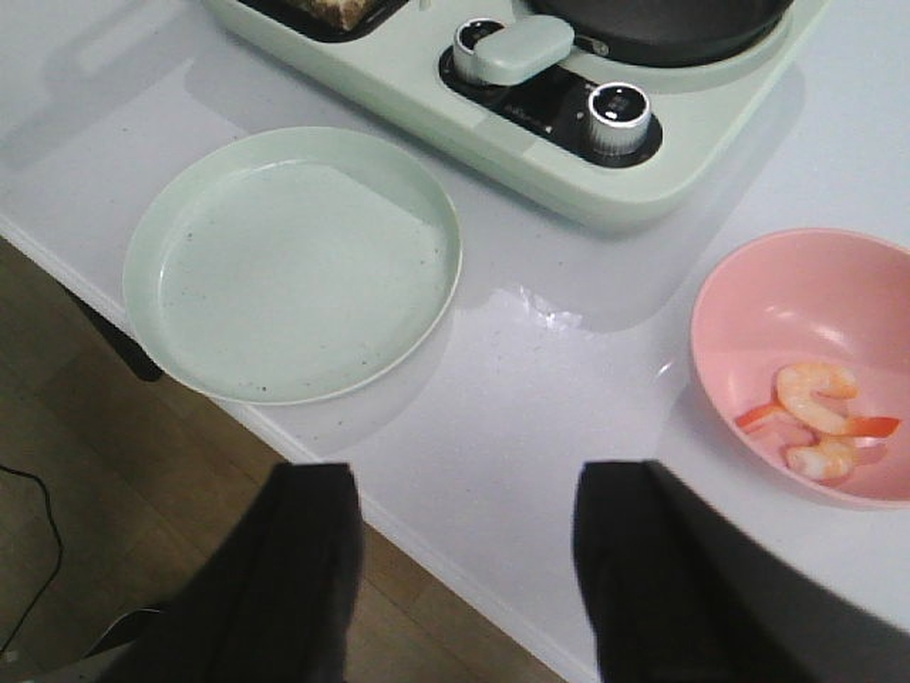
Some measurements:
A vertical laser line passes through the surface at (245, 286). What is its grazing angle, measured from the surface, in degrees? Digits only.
89
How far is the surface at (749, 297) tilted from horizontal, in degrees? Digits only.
59
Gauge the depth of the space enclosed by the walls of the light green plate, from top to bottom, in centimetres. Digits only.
1.6
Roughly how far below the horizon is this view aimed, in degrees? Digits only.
62
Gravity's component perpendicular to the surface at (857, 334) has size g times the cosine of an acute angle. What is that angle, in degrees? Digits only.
44
